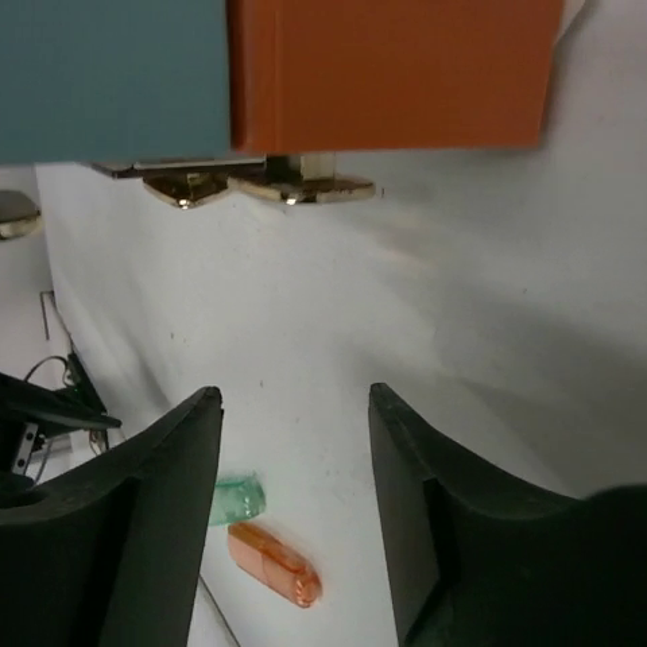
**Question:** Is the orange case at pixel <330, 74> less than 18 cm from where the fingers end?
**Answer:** Yes

